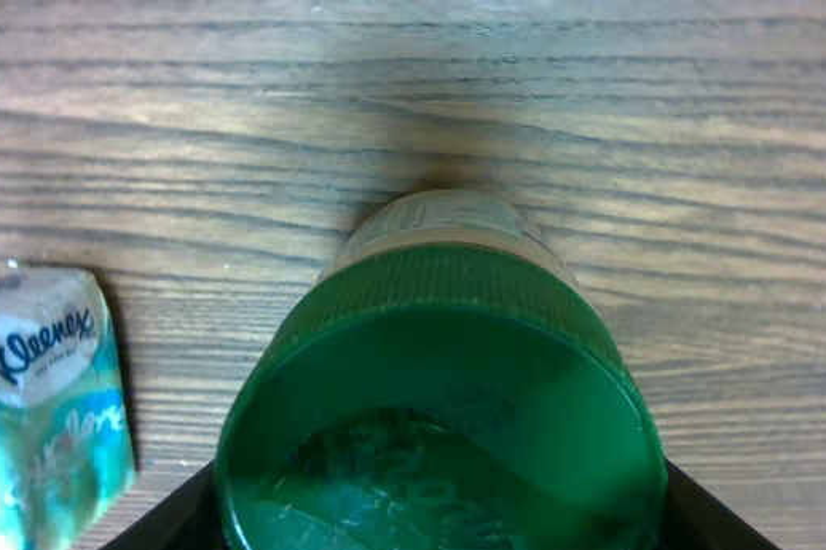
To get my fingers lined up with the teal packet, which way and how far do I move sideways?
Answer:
10.3 centimeters to the left
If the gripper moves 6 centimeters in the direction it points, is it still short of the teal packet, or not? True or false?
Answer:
false
